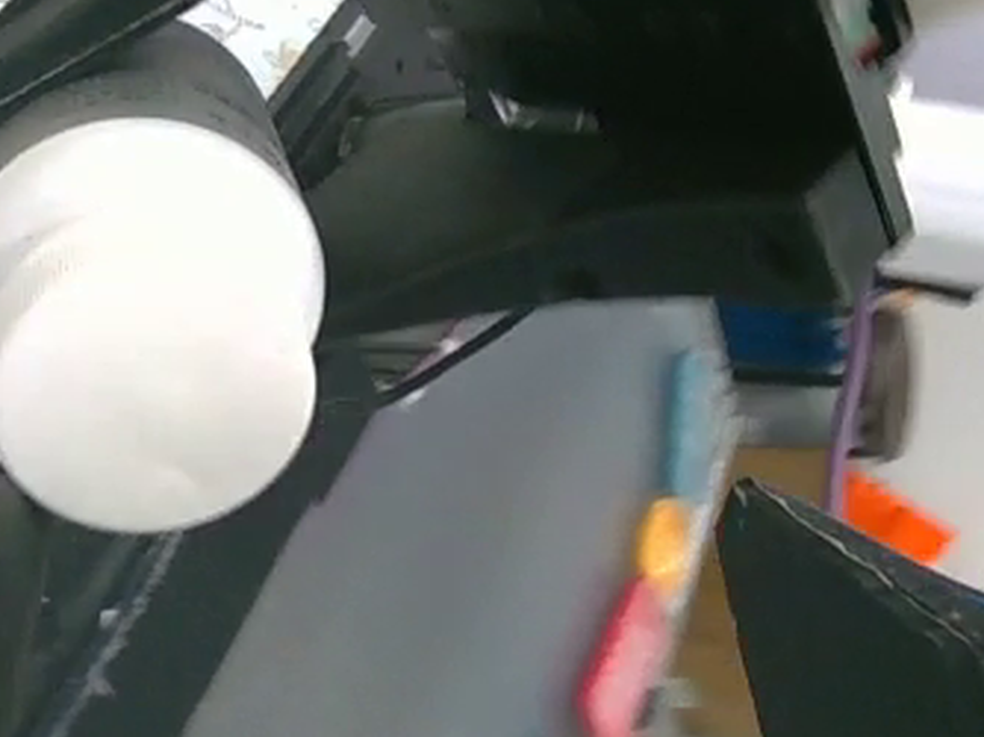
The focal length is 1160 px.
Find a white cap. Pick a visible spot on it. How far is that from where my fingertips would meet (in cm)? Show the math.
Where the fingertips would meet: pixel (384, 504), depth: about 14.9 cm
White cap: pixel (139, 281), depth: about 12.8 cm
Ahead = object depth - fingertip depth = 12.8 - 14.9 = -2.1 cm
Right of the fingertips: about -2.7 cm
Down from the fingertips: about -2.7 cm
Total distance = sqrt(ahead^2 + right^2 + down^2) = sqrt((-2.1)^2 + (-2.7)^2 + (-2.7)^2) = 4.4 cm
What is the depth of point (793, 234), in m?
0.154
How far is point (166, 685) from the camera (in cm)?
40.0
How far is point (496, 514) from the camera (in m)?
0.616
